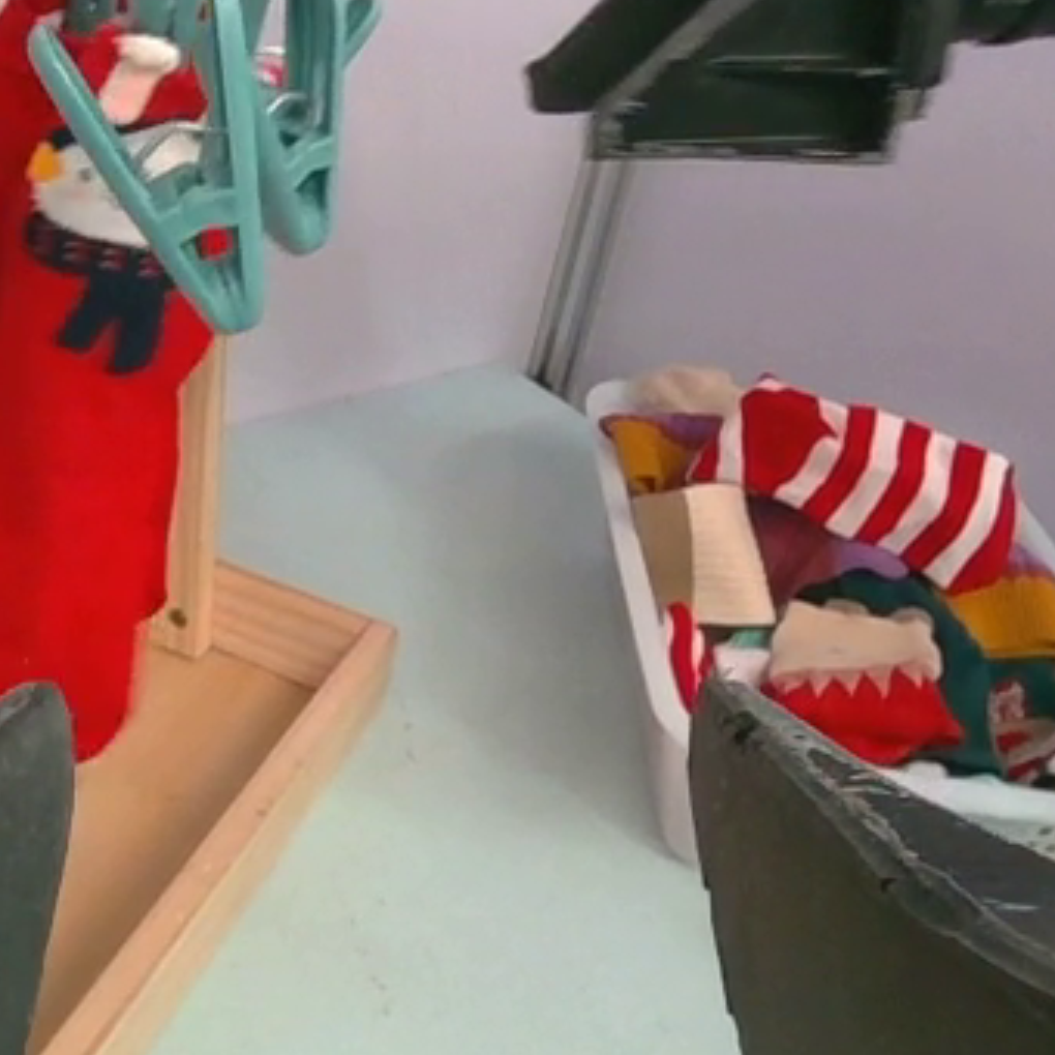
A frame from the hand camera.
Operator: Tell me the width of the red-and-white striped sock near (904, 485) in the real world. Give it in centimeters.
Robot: 6.8 centimeters
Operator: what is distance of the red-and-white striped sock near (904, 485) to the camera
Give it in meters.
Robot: 0.673 meters
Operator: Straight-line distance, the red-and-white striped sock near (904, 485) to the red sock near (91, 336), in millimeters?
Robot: 444 millimeters
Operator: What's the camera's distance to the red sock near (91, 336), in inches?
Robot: 15.8 inches
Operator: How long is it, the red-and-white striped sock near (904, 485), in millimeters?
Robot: 157 millimeters
